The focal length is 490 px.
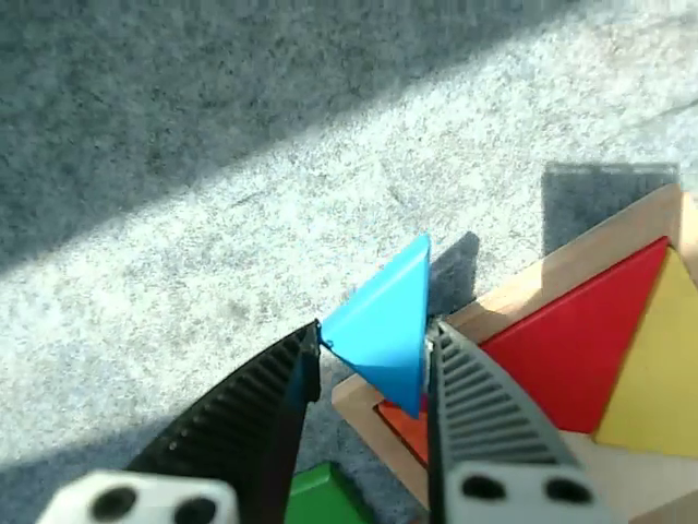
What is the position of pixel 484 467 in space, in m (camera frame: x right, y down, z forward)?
(0.021, 0.032, 0.076)

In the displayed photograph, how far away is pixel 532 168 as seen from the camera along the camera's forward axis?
0.455ft

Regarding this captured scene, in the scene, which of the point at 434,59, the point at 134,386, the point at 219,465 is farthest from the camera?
the point at 134,386

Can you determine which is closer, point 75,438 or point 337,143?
point 337,143

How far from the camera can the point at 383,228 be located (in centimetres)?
14.7

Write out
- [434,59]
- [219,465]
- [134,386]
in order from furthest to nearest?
[134,386] → [434,59] → [219,465]

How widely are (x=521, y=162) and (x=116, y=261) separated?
12.6cm

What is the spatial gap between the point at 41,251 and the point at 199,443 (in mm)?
105

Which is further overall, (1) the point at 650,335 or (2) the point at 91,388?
(2) the point at 91,388

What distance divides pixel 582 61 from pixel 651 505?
6.12 inches

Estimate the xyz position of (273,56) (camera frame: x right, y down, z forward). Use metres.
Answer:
(-0.020, -0.055, 0.131)

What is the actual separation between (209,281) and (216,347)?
0.03m

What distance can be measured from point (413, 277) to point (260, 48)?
0.239 ft

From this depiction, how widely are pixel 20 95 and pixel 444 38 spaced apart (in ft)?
0.39

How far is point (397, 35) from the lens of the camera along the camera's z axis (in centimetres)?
12.8

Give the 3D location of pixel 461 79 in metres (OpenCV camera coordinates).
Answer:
(0.030, -0.049, 0.131)

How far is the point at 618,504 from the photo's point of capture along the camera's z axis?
0.18 m

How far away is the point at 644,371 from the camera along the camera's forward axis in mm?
150

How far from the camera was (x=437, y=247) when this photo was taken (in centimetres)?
14.9

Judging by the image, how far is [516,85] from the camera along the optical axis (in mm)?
131

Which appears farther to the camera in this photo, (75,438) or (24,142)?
(75,438)

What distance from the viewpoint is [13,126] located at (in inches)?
5.57

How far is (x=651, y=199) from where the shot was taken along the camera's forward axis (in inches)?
5.34
